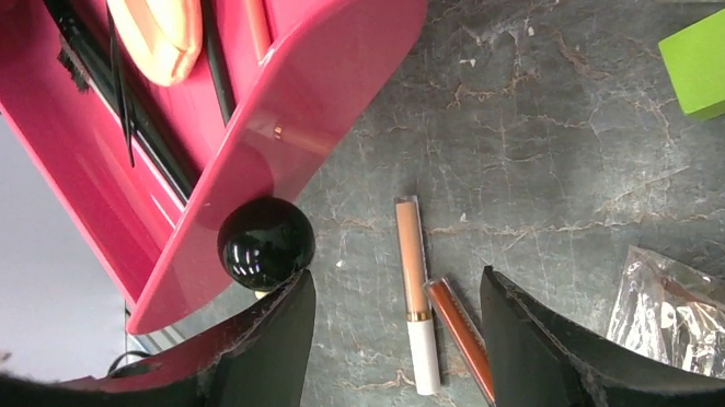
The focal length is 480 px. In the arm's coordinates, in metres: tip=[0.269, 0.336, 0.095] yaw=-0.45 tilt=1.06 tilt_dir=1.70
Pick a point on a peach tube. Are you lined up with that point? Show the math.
Peach tube: pixel (414, 292)
Going straight down, the gripper lands at: (533, 256)
Offset right in the image ≈ -0.063 m
Offset up in the image ≈ -0.025 m
Image right, in the arm's axes = (cos(yaw), sin(yaw)) = (cos(-0.45), sin(-0.45)) = (0.900, -0.435)
Image up, in the arm's axes = (-sin(yaw), cos(yaw)) = (0.435, 0.900)
Move = offset right × image right + offset up × image up = -0.063 × (0.900, -0.435) + (-0.025) × (0.435, 0.900) = (-0.068, 0.005) m
Target = tip + move = (0.269, 0.336) + (-0.068, 0.005) = (0.201, 0.341) m
Distance to move = √((-0.068)² + 0.005²) = 0.068 m
Lined up (within 0.02 m)? 0.068 ≥ 0.02, so no
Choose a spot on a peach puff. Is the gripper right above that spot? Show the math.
Peach puff: pixel (153, 19)
Going straight down, the gripper lands at: (533, 256)
Offset right in the image ≈ -0.063 m
Offset up in the image ≈ 0.084 m
Image right, in the arm's axes = (cos(yaw), sin(yaw)) = (cos(-0.45), sin(-0.45)) = (0.900, -0.435)
Image up, in the arm's axes = (-sin(yaw), cos(yaw)) = (0.435, 0.900)
Move = offset right × image right + offset up × image up = -0.063 × (0.900, -0.435) + 0.084 × (0.435, 0.900) = (-0.020, 0.103) m
Target = tip + move = (0.269, 0.336) + (-0.020, 0.103) = (0.249, 0.439) m
Distance to move = √((-0.020)² + 0.103²) = 0.105 m
Lined up (within 0.02 m)? 0.105 ≥ 0.02, so no
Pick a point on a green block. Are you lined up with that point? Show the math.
Green block: pixel (723, 57)
Going straight down, the gripper lands at: (533, 256)
Offset right in the image ≈ 0.074 m
Offset up in the image ≈ 0.066 m
Image right, in the arm's axes = (cos(yaw), sin(yaw)) = (cos(-0.45), sin(-0.45)) = (0.900, -0.435)
Image up, in the arm's axes = (-sin(yaw), cos(yaw)) = (0.435, 0.900)
Move = offset right × image right + offset up × image up = 0.074 × (0.900, -0.435) + 0.066 × (0.435, 0.900) = (0.095, 0.027) m
Target = tip + move = (0.269, 0.336) + (0.095, 0.027) = (0.364, 0.363) m
Distance to move = √(0.095² + 0.027²) = 0.099 m
Lined up (within 0.02 m)? 0.099 ≥ 0.02, so no
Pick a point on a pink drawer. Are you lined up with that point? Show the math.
Pink drawer: pixel (301, 107)
Going straight down, the gripper lands at: (533, 256)
Offset right in the image ≈ 0.005 m (as if seen from straight overhead; perspective puts the point's pixel left of the landing spot)
Offset up in the image ≈ 0.048 m
Image right, in the arm's axes = (cos(yaw), sin(yaw)) = (cos(-0.45), sin(-0.45)) = (0.900, -0.435)
Image up, in the arm's axes = (-sin(yaw), cos(yaw)) = (0.435, 0.900)
Move = offset right × image right + offset up × image up = 0.005 × (0.900, -0.435) + 0.048 × (0.435, 0.900) = (0.025, 0.041) m
Target = tip + move = (0.269, 0.336) + (0.025, 0.041) = (0.294, 0.377) m
Distance to move = √(0.025² + 0.041²) = 0.048 m
Lined up (within 0.02 m)? 0.048 ≥ 0.02, so no
